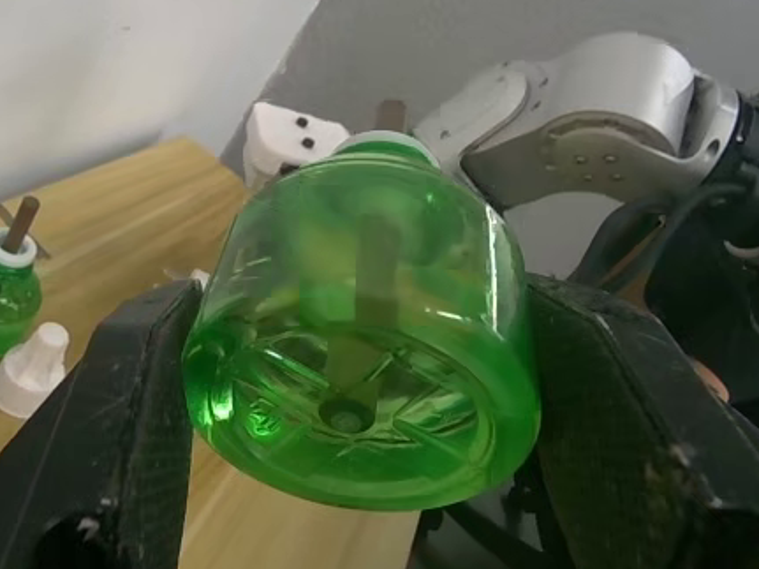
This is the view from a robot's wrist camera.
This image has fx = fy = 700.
Input: Is the green bottle at column 360, row 365 the wrong answer to 'which is more to the right in this image, the green bottle at column 360, row 365 or the white cap at column 27, row 374?'
Output: No
Input: If paper is unrolled rightward across the image from beyond both, which of the white cap at column 27, row 374 or the green bottle at column 360, row 365 vanishes under it first?
Output: The white cap
Input: Suppose the lens is sharp at the distance of the white cap at column 27, row 374. Is the green bottle at column 360, row 365 blurry from being in front of the focus or behind the focus?
Output: In front of the focus
Input: If the camera's far clipping plane were pulled steadily inward, which of the white cap at column 27, row 374 or the green bottle at column 360, row 365 would get clipped first?
Output: The white cap
